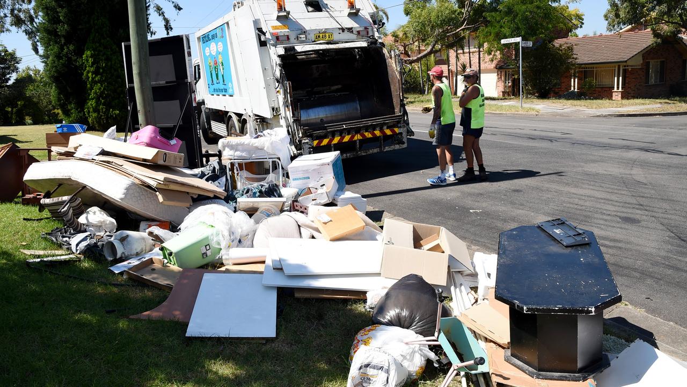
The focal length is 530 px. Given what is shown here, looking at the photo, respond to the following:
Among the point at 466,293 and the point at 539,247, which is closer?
the point at 539,247

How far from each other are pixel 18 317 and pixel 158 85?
6.17 meters

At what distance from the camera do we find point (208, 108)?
1380cm

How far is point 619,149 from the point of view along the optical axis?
10.7 meters

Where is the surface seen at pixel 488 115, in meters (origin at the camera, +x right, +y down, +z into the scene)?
(5.79, -3.09, 21.25)

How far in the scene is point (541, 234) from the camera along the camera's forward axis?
3.12 m

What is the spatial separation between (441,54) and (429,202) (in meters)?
32.6

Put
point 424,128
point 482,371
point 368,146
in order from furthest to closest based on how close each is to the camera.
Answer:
point 424,128, point 368,146, point 482,371

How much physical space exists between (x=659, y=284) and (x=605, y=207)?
2.36 m

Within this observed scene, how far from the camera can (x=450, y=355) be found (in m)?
2.84

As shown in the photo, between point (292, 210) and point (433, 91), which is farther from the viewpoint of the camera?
point (433, 91)

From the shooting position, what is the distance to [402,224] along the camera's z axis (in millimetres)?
4605

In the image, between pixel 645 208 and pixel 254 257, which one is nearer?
pixel 254 257

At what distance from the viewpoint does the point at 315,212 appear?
520cm

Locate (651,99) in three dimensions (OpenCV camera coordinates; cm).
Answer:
(1478, -450, 2559)

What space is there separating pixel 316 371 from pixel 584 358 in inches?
55.6

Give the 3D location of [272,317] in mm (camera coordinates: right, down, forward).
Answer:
(-465, 809, 3488)

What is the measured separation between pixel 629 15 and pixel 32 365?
91.2ft

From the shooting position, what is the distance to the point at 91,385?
281cm

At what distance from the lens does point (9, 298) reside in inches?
148

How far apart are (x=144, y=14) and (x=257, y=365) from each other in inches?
215

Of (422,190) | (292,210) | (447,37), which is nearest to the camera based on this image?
(292,210)

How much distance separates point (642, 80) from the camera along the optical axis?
94.8 feet
